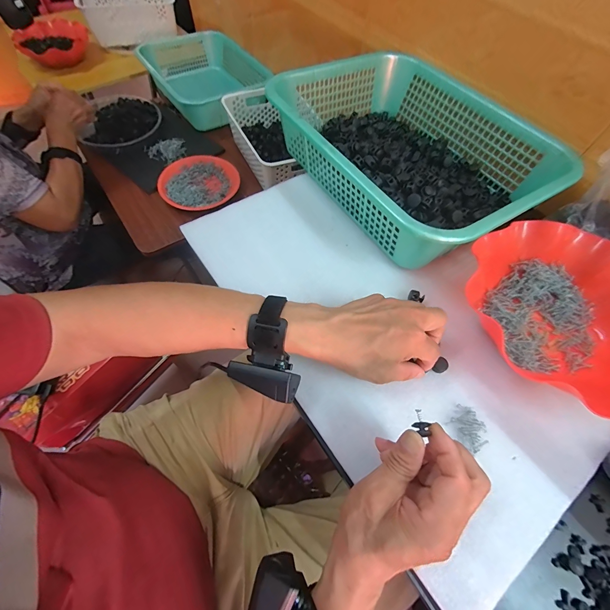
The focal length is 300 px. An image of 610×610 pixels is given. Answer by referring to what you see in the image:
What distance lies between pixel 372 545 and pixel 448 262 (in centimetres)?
34.0

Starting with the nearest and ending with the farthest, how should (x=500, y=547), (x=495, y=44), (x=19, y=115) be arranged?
(x=500, y=547) < (x=495, y=44) < (x=19, y=115)

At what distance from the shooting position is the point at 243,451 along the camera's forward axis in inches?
17.51

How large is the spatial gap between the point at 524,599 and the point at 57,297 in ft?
1.592

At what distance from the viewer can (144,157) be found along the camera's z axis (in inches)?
31.27

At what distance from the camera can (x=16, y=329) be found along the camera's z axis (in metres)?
0.225

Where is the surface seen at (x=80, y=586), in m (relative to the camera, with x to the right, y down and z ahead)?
(-0.174, 0.218, 0.234)

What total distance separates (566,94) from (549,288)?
0.264m

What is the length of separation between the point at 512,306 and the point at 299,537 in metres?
0.411

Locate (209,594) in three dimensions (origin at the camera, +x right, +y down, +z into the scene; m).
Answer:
(-0.096, 0.293, 0.305)

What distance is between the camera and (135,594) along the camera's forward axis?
0.814 feet

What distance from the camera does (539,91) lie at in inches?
16.73

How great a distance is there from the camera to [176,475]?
40.1cm

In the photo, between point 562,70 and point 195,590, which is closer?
point 195,590

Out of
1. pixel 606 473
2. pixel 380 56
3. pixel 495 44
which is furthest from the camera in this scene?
pixel 380 56

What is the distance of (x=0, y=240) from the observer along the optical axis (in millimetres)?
666

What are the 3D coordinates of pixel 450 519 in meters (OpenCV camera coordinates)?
(0.097, 0.144, 0.203)

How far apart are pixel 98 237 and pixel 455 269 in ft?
2.831

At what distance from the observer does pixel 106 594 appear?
0.239 m

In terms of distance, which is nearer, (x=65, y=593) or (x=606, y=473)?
(x=65, y=593)

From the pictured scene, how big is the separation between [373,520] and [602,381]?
0.305m

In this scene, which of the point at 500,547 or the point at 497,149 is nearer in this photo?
the point at 500,547

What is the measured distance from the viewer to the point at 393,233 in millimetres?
365
